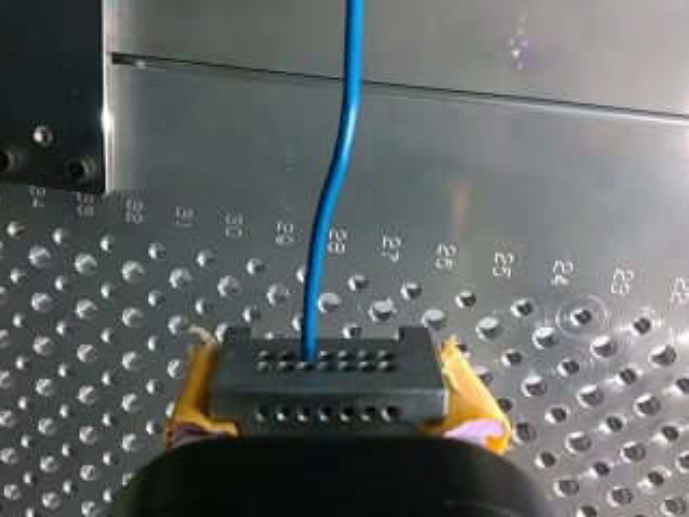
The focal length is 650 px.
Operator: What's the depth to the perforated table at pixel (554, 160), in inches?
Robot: 9 inches.
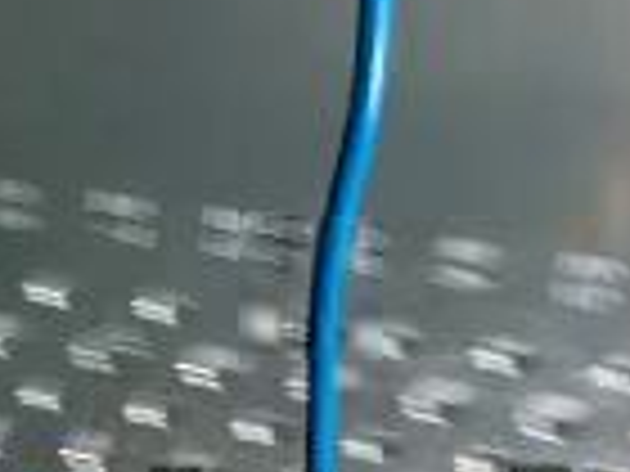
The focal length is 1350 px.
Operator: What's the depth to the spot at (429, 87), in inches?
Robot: 9 inches.
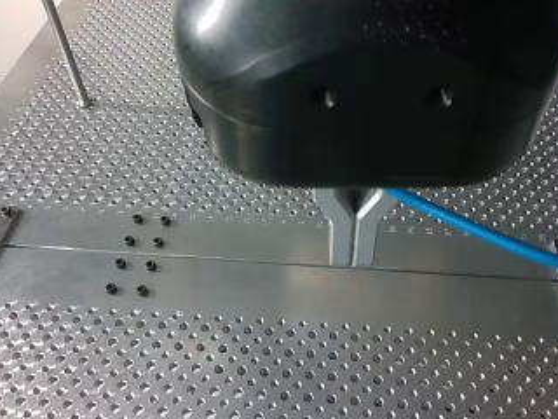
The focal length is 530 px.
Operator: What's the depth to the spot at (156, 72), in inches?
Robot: 31 inches.
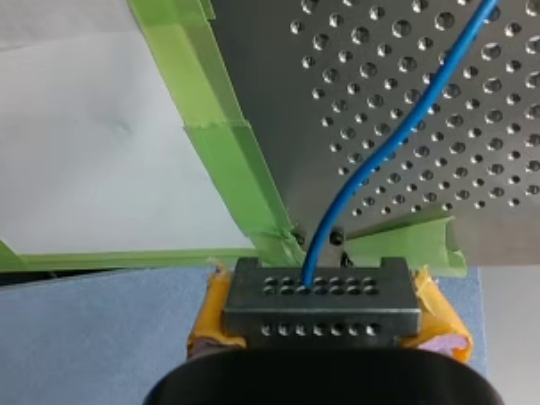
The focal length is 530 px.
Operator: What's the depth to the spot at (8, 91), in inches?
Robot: 14 inches.
